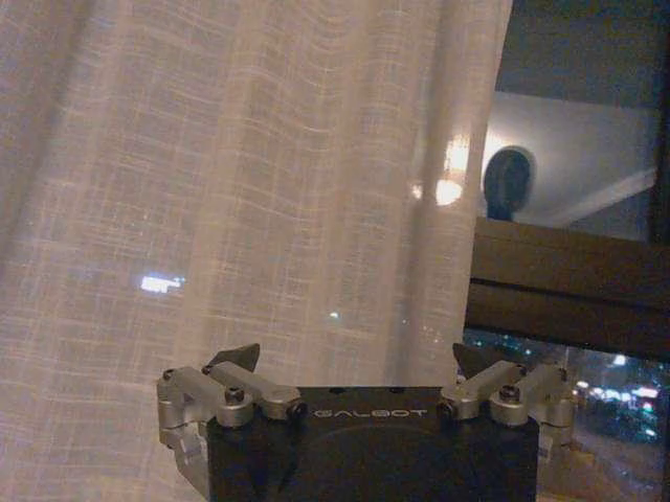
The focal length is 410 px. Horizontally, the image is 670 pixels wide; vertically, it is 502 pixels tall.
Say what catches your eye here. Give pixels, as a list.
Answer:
- sheer fabric (263, 188)

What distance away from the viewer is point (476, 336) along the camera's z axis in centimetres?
44.6

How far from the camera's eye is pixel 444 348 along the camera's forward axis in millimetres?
322

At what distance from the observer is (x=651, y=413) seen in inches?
17.09
